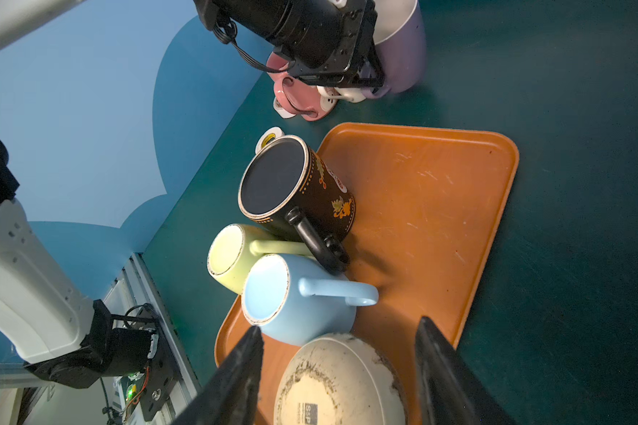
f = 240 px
Prompt: Should the TCP slide left or right to align with the black mug seen at (278, 179)?
Response: left

Prompt: Should the TCP slide left or right to align with the orange tray seen at (445, 195)?
Response: right

Prompt: how far in front of the tool tip is the orange tray seen at (445, 195), along the approach
Response: 7.5 inches

Prompt: Compute the distance along the gripper's forward axis from the finger tips to the black mug seen at (278, 179).
Response: 7.4 inches

